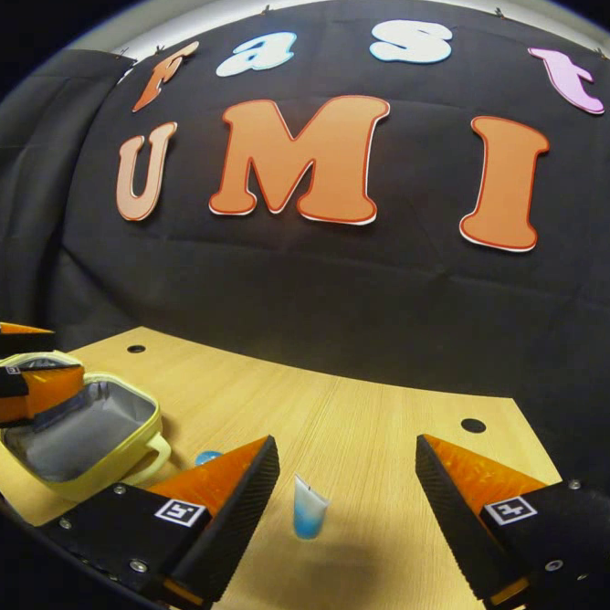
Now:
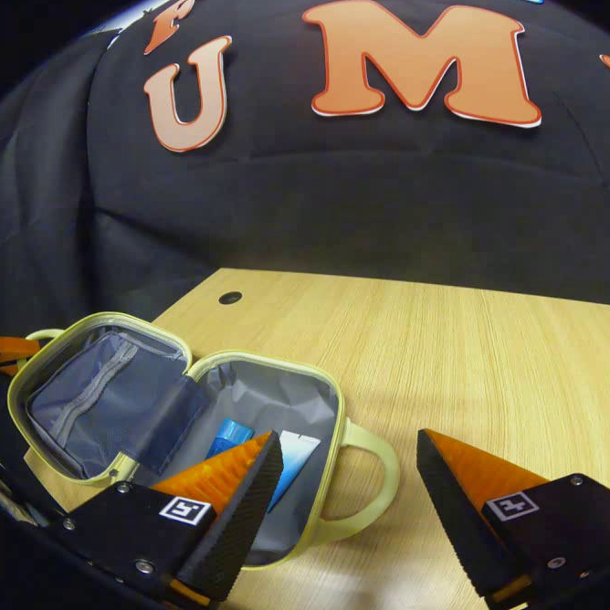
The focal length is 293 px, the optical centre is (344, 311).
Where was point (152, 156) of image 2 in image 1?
[110, 216]
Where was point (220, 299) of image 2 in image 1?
[128, 348]
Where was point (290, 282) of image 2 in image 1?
[182, 346]
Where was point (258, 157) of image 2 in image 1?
[173, 240]
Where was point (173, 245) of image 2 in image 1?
[109, 296]
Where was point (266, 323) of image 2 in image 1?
[152, 371]
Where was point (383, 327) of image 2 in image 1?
[230, 389]
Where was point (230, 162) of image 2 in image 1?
[155, 238]
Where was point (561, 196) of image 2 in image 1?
[399, 287]
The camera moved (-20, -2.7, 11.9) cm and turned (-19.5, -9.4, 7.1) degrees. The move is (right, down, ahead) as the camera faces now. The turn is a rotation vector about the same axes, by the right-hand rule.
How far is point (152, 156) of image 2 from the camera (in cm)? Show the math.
Same point in image 1: (110, 216)
Lens distortion: too large to triangulate
Depth: about 51.4 cm
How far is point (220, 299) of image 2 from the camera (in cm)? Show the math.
Same point in image 1: (128, 348)
Lens distortion: too large to triangulate
Depth: about 63.7 cm
